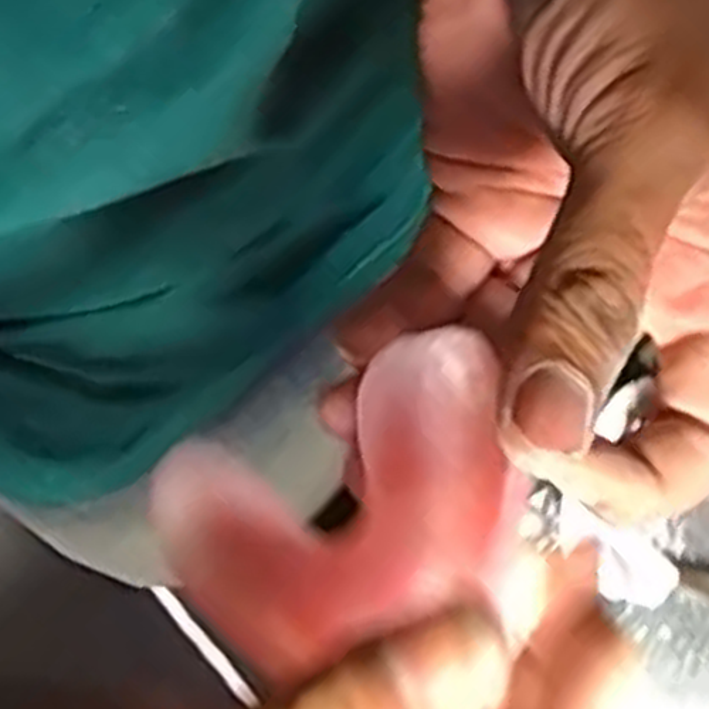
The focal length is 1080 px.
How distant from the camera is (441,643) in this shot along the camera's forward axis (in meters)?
0.16

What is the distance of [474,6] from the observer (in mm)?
216

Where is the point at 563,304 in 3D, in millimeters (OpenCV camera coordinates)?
(34, -8, 175)

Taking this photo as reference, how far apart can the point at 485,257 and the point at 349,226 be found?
0.20 metres

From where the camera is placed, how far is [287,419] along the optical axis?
48.6 centimetres

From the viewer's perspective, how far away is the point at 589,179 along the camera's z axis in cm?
18.2

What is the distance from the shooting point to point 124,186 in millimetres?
254

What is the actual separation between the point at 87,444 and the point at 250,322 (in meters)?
0.07

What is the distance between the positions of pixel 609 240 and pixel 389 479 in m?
0.05

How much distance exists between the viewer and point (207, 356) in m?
0.44

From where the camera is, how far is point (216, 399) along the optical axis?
1.525ft

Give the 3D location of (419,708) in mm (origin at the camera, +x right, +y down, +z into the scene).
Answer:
(10, 48, 160)

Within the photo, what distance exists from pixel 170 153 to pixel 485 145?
0.238 ft

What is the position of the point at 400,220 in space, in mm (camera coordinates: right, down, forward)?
(19, -56, 447)

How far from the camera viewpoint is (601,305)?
17.5cm

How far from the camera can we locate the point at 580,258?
0.18 m
